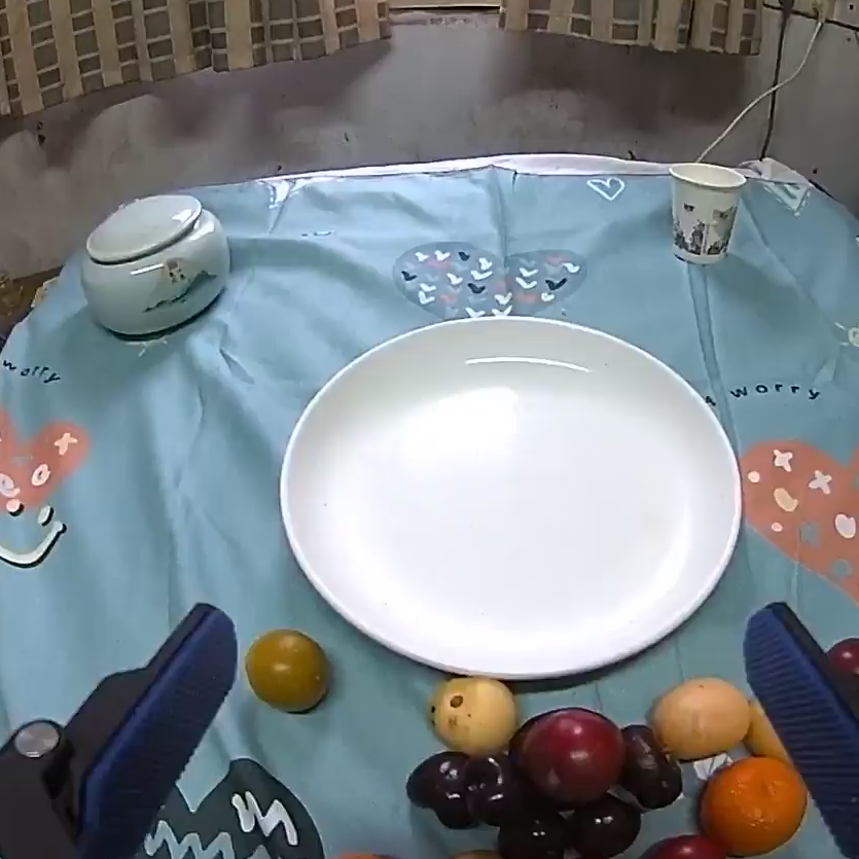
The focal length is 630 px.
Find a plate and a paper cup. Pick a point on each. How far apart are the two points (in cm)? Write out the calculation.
Plate: at (511, 496), depth: about 36.6 cm
Paper cup: at (707, 213), depth: about 52.5 cm
Difference in the image plane: about 29.7 cm
Depth difference = 52.5 - 36.6 = 15.9 cm
Distance = sqrt(difference in the image plane^2 + depth difference^2) = sqrt(29.7^2 + 15.9^2) = 33.7 cm
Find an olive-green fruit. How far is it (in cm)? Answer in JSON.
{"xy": [285, 671], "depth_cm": 26.1}
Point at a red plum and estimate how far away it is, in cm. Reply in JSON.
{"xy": [568, 753], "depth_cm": 21.4}
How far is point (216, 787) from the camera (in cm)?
24.1
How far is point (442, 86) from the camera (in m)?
1.044
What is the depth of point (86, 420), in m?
0.404
